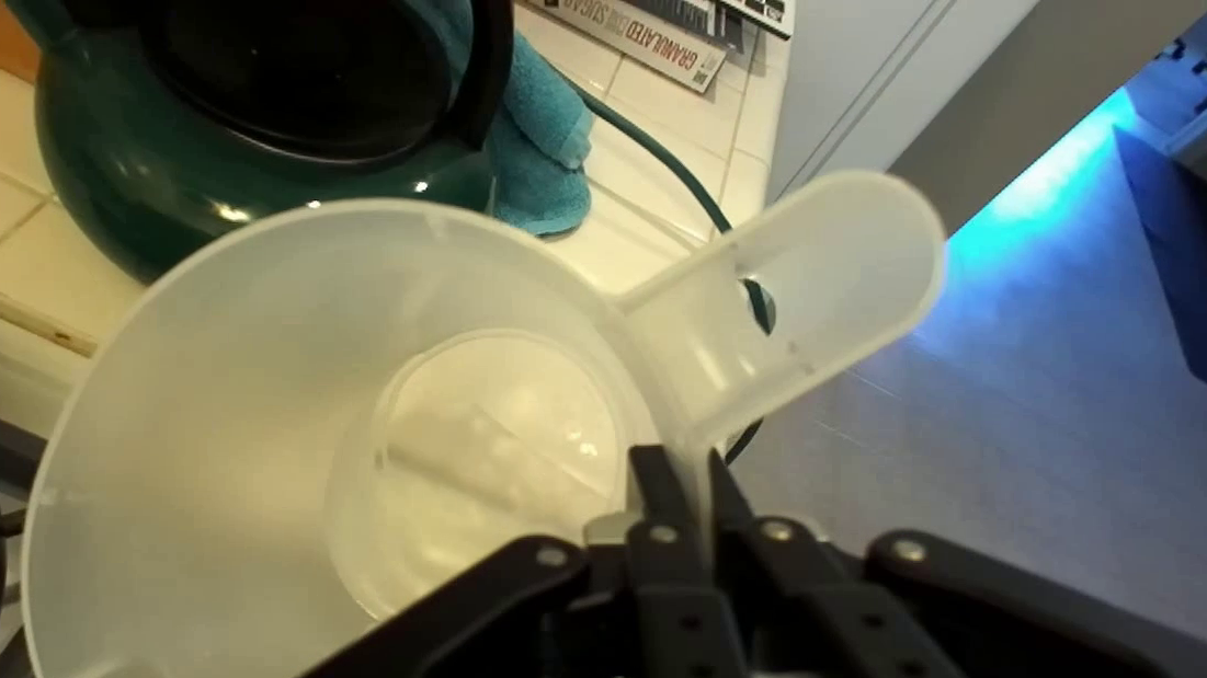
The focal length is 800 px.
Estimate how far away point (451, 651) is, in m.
0.098
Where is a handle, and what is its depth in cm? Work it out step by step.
Pixel: (841, 250)
Edges: (654, 380), (936, 212)
Span in the image = sqrt((936 - 654)**2 + (380 - 212)**2) = 328 px
Real span ~ 5.9 cm
Depth = focal length * real span / span in the image = 800 * 5.9 / 328 = 14.4 cm
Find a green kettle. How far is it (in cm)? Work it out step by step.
Pixel: (232, 111)
Edges: (40, 140), (485, 140)
Span in the image = 485 - 40 = 445 px
Real span ~ 19.7 cm
Depth = focal length * real span / span in the image = 800 * 19.7 / 445 = 35.4 cm
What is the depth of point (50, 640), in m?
0.171
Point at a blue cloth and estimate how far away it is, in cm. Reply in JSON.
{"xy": [539, 133], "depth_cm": 46.1}
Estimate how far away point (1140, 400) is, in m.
2.640
